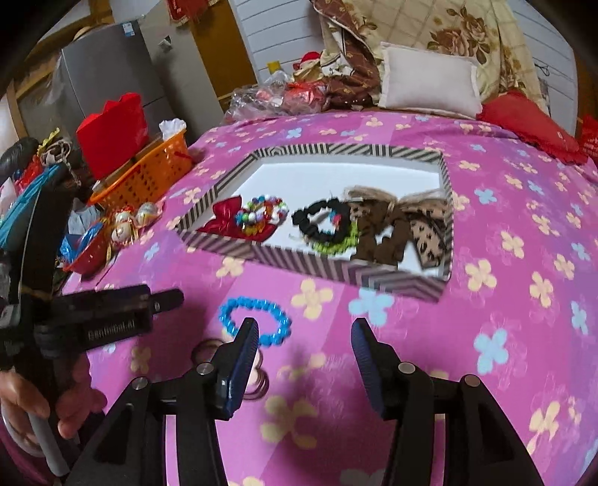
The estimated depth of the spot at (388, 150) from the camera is 0.30 meters.
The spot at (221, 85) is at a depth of 1.05 meters.
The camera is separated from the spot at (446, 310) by 0.17 meters.
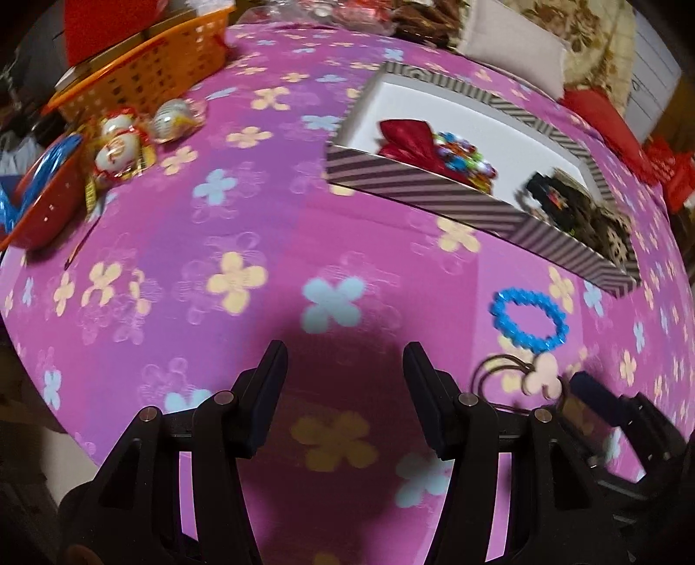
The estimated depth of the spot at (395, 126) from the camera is 0.19 meters.
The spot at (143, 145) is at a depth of 0.19 meters.
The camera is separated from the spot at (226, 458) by 0.05 meters.
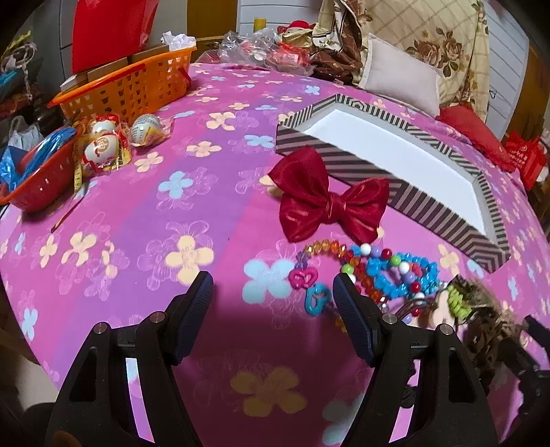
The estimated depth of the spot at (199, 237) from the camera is 0.17 meters.
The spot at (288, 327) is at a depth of 0.13 meters.
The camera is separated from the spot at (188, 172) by 0.22 meters.
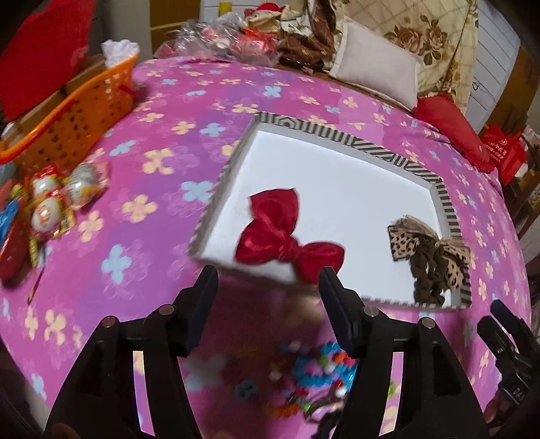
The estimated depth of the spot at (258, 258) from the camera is 0.18 meters.
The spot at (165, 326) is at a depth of 0.07 meters.
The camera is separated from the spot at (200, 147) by 0.25 meters.
